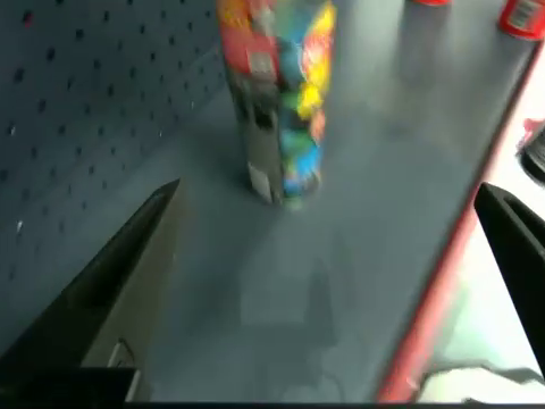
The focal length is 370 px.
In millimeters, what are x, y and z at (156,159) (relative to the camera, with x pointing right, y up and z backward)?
(-117, 45, -391)

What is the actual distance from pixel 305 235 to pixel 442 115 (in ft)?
0.69

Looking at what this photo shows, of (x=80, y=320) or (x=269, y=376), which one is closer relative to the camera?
(x=80, y=320)

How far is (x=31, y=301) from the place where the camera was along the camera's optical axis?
321 millimetres

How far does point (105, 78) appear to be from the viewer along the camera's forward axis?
0.31m

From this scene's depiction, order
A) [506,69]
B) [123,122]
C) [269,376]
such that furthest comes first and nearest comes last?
[506,69] > [123,122] > [269,376]

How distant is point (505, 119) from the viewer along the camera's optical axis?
0.39 metres

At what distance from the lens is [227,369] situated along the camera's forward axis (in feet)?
0.91

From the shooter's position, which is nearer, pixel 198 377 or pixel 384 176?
pixel 198 377

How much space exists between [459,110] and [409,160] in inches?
3.86

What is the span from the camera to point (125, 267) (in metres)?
0.09

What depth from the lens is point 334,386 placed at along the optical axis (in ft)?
0.86

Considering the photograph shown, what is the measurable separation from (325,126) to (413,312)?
0.699ft

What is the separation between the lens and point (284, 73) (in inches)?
8.83

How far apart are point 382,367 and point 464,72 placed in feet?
1.18

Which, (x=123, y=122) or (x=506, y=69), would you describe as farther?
(x=506, y=69)

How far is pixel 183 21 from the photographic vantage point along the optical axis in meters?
0.35

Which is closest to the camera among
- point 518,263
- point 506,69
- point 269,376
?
point 518,263

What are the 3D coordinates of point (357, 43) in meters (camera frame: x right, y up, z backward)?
(0.111, 0.209, -0.481)

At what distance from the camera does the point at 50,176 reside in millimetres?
306

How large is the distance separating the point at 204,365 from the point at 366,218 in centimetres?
18.1

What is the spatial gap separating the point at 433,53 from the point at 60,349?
1.657ft

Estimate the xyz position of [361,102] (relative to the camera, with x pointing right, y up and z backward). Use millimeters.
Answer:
(102, 115, -419)
